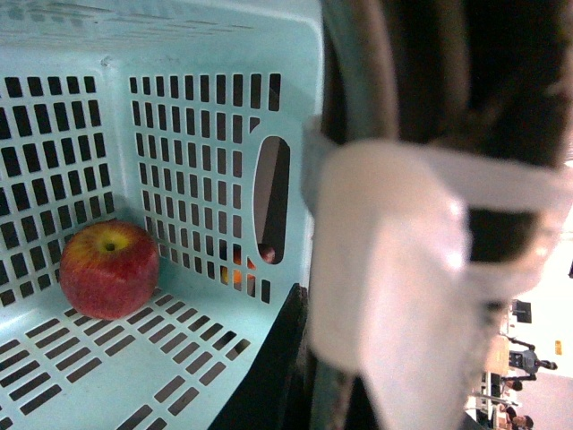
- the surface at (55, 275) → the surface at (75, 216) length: 5.2 centimetres
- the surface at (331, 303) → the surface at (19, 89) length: 28.5 centimetres
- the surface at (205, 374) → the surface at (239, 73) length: 20.9 centimetres
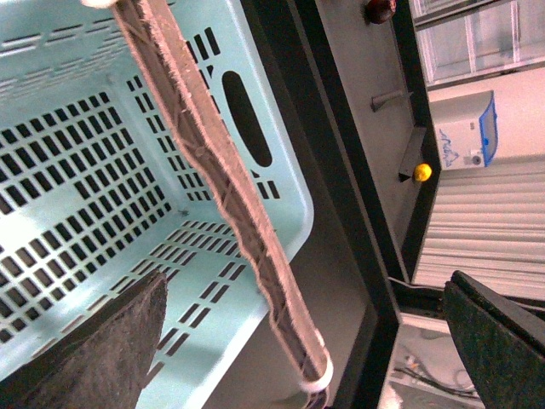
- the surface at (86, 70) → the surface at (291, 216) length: 28.0 centimetres
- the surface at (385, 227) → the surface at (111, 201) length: 75.0 centimetres
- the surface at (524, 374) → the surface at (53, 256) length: 40.5 centimetres
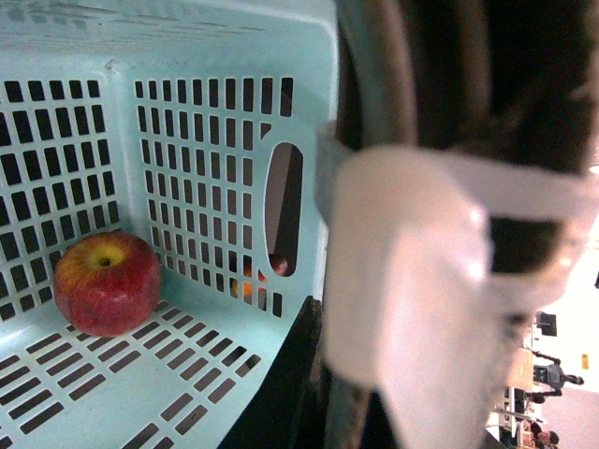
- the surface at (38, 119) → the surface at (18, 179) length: 4.5 centimetres
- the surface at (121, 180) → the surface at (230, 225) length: 11.4 centimetres
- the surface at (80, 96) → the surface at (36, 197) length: 8.2 centimetres
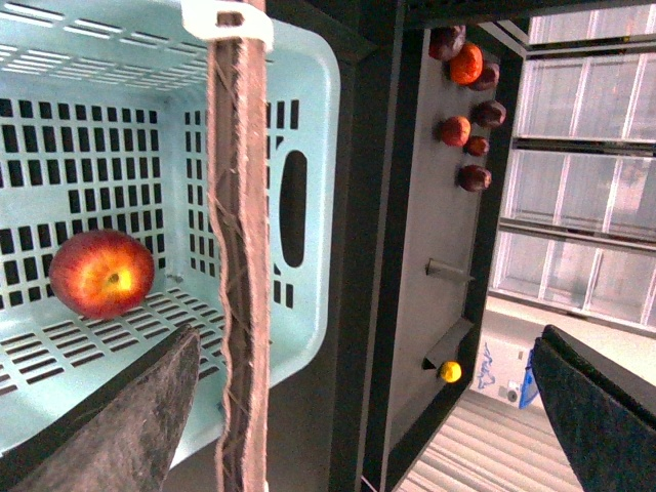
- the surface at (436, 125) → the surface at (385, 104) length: 38.1 centimetres
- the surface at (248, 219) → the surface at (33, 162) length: 31.0 centimetres
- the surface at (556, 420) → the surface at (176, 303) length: 40.6 centimetres
